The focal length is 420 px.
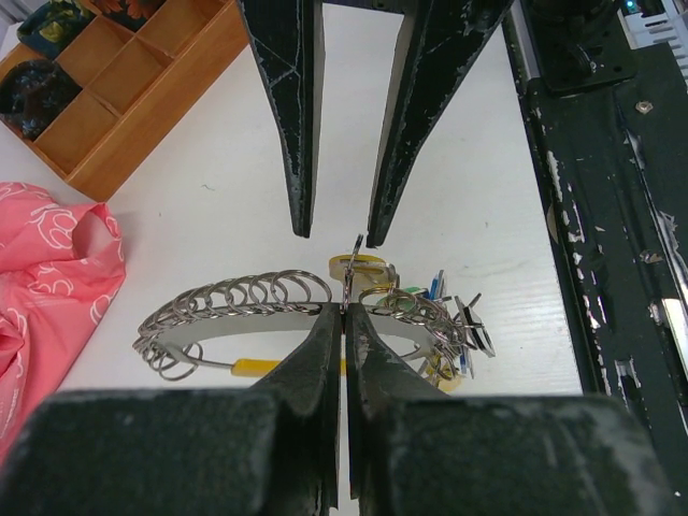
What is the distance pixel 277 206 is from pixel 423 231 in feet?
0.456

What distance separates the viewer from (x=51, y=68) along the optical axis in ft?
1.463

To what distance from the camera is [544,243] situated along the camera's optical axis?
1.048ft

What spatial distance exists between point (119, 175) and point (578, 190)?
44.9 cm

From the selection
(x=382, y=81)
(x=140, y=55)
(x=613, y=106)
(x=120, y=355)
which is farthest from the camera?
(x=140, y=55)

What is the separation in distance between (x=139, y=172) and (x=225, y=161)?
10.7 centimetres

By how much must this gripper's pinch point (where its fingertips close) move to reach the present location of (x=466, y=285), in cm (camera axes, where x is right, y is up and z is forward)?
(9.1, -0.2, 17.5)

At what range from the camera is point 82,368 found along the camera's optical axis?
0.388 metres

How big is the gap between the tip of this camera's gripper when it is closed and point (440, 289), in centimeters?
17.9

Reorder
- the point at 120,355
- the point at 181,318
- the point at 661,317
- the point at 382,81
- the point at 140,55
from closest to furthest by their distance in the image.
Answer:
1. the point at 181,318
2. the point at 661,317
3. the point at 120,355
4. the point at 382,81
5. the point at 140,55

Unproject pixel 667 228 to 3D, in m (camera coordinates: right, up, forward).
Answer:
(0.226, 0.021, 0.296)

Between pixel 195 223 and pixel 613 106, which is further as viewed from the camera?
pixel 195 223

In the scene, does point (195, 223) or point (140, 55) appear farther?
point (140, 55)

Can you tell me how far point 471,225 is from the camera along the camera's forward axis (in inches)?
13.38

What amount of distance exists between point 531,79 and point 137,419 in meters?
0.418

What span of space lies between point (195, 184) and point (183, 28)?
0.216m

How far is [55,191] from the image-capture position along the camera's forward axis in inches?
18.96

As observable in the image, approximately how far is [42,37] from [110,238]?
0.288 m

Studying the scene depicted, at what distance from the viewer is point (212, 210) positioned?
0.415 m

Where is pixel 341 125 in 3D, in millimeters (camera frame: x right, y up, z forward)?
(-9, 129, 410)

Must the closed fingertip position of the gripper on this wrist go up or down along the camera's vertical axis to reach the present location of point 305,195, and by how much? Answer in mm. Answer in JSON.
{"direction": "up", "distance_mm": 38}

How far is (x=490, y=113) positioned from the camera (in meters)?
0.372

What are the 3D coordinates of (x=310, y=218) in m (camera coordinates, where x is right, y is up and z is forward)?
(-0.013, 0.012, 0.134)

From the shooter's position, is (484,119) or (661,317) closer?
(661,317)

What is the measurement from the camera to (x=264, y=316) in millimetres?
158

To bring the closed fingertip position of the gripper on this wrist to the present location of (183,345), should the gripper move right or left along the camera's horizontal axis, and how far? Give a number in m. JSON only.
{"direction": "left", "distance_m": 0.068}

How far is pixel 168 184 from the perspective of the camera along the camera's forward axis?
442 millimetres
